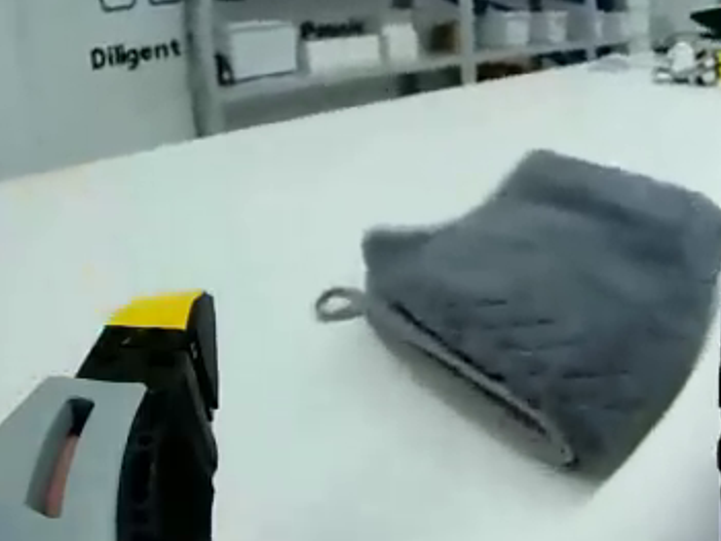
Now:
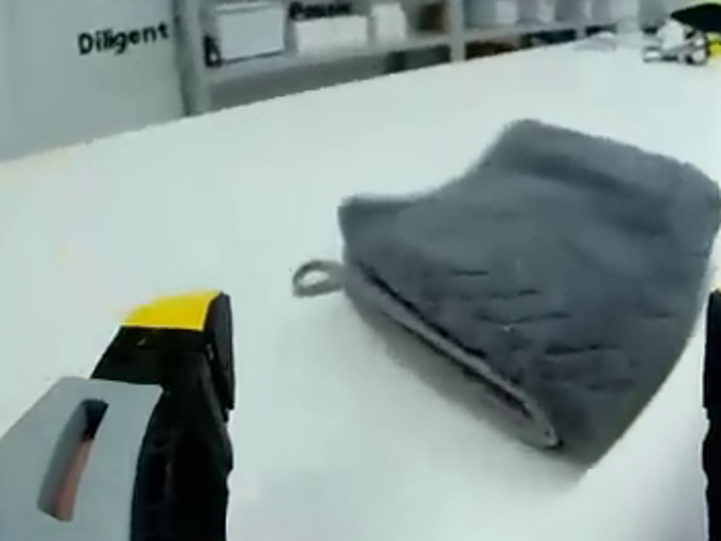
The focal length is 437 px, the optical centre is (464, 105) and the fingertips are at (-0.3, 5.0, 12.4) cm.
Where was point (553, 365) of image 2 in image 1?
[569, 389]
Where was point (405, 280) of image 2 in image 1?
[428, 309]
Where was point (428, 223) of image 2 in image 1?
[449, 253]
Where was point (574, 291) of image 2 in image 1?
[589, 318]
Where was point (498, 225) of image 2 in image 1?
[516, 255]
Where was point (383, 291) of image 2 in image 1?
[407, 319]
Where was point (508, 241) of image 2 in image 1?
[527, 271]
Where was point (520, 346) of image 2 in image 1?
[539, 371]
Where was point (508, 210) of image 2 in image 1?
[526, 241]
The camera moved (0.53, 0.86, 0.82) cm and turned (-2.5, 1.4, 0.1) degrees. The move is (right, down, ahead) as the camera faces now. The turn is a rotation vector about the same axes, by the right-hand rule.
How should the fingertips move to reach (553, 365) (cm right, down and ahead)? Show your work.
Match in image 1: (569, 389)
Lens distortion: too large to triangulate
Depth ≈ 13.4 cm
Right of the camera ≈ 3.2 cm
Down from the camera ≈ 9.3 cm
Offset = (right, down, depth) - fingertips = (3.2, 9.3, 13.4) - (-0.3, 5.0, 12.4) = (3.5, 4.3, 1.0) cm
Between the fingers? no
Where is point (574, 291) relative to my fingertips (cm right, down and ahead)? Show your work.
Match in image 1: (589, 318)
Lens distortion: too large to triangulate
Depth ≈ 16.7 cm
Right of the camera ≈ 4.6 cm
Down from the camera ≈ 7.8 cm
Offset = (right, down, depth) - fingertips = (4.6, 7.8, 16.7) - (-0.3, 5.0, 12.4) = (4.9, 2.8, 4.3) cm
Between the fingers? no
